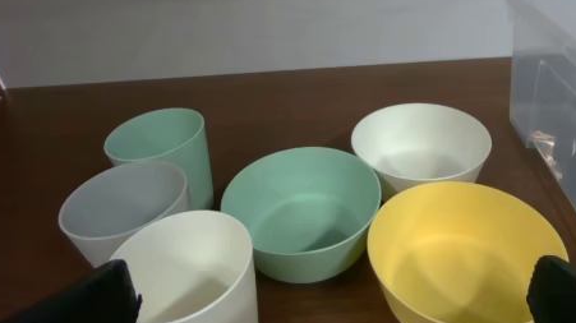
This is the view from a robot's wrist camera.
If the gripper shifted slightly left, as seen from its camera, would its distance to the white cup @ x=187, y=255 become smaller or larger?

smaller

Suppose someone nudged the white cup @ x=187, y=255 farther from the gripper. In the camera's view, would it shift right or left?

left

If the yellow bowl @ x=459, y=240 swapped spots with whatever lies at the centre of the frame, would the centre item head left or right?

right

